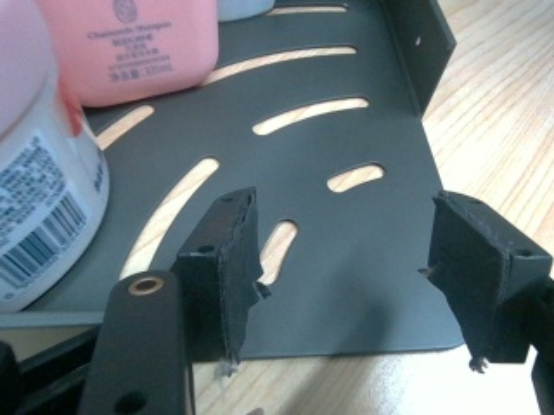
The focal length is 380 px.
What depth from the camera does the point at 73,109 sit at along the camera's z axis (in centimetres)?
11.1

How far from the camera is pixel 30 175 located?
92 millimetres

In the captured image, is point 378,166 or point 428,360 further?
point 378,166

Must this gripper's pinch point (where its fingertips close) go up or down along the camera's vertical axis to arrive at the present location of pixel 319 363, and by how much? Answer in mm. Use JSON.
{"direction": "down", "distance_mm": 38}

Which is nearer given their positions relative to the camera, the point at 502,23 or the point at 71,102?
the point at 71,102

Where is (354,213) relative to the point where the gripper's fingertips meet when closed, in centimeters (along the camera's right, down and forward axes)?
(0.8, -0.5, 2.5)

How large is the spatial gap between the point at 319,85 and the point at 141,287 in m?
0.137

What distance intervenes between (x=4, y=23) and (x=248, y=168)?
83mm

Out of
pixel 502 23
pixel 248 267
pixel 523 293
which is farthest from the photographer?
pixel 502 23

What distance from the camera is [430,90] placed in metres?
0.156

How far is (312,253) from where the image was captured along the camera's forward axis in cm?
12.7

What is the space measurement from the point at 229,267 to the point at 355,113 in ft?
0.383

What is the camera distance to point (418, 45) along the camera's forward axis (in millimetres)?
169

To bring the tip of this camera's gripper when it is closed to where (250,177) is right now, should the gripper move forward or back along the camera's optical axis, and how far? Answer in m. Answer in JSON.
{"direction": "forward", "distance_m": 0.033}

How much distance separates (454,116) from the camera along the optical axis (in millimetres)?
171

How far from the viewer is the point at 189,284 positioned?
0.236 feet

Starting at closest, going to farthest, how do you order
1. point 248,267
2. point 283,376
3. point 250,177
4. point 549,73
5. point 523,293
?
point 523,293 → point 248,267 → point 283,376 → point 250,177 → point 549,73

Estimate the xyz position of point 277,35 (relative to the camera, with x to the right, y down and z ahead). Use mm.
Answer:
(1, -91, 198)

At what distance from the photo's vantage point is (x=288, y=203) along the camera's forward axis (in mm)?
138

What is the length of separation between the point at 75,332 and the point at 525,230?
148 mm

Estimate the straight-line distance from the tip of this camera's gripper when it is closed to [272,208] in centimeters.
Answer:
3.4

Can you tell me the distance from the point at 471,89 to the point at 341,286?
133mm

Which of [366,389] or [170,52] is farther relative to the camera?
[170,52]

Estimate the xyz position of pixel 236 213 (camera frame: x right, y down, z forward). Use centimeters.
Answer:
(-0.9, 0.1, 8.5)

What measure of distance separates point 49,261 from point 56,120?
0.127 ft

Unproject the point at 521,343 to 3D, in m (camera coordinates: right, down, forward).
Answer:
(0.047, 0.026, 0.067)

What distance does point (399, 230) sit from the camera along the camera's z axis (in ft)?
0.438
